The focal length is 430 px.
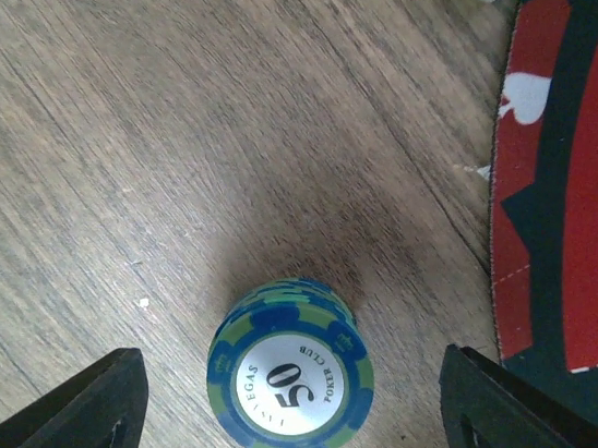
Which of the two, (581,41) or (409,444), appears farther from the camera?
(409,444)

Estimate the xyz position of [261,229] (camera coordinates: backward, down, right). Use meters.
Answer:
(-0.126, 0.002, -0.011)

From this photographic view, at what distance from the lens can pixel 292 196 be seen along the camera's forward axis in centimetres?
12.5

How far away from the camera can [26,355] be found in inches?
5.26

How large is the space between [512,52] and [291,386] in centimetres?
10.4

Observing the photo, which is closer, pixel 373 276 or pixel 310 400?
pixel 310 400

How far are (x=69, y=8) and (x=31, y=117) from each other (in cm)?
3.3

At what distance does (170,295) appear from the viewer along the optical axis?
130 mm

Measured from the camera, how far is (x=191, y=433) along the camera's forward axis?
0.137m

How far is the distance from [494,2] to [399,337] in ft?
0.324

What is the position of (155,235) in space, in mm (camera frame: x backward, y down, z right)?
(-127, 4, -43)

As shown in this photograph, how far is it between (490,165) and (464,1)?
0.045m

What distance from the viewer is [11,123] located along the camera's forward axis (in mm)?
122

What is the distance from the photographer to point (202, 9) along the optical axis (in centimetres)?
11.7

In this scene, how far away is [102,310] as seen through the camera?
0.131m

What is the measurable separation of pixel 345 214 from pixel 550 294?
64 millimetres

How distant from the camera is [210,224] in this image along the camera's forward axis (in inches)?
4.97

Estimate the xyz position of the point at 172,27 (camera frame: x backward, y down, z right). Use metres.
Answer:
(-0.118, -0.055, -0.036)

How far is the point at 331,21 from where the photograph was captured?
117 millimetres

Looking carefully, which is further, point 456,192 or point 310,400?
point 456,192

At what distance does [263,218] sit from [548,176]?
0.267 feet
